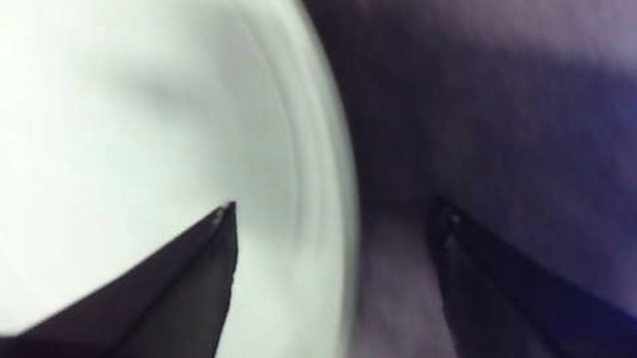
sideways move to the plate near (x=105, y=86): Left: 67 mm.
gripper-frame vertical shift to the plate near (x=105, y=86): Up: 14 mm.
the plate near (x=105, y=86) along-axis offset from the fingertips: 50 mm.
